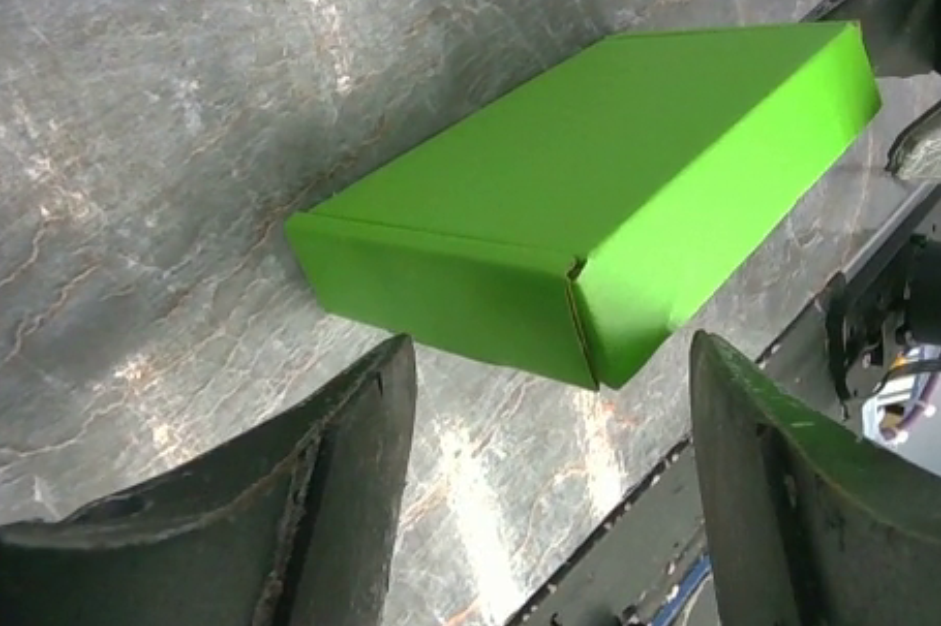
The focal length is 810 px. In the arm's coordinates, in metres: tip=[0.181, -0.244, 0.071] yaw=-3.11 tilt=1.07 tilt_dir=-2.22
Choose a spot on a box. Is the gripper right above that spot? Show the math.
Box: pixel (544, 236)
Going straight down, the gripper lands at: (547, 353)
Error right in the image: about -0.006 m
Error up in the image: about 0.022 m
Image right, in the arm's axes = (cos(yaw), sin(yaw)) = (cos(-3.11), sin(-3.11)) = (-1.000, -0.032)
Image up, in the arm's axes = (-sin(yaw), cos(yaw)) = (0.032, -1.000)
Move = error right * image right + error up * image up = -0.006 * (-1.000, -0.032) + 0.022 * (0.032, -1.000) = (0.007, -0.022) m
Goal = tip + move = (0.181, -0.244) + (0.007, -0.022) = (0.188, -0.266) m
Distance to move = sqrt(0.007^2 + (-0.022)^2) = 0.023 m
Lined up (within 0.02 m)? 0.023 >= 0.02, so no
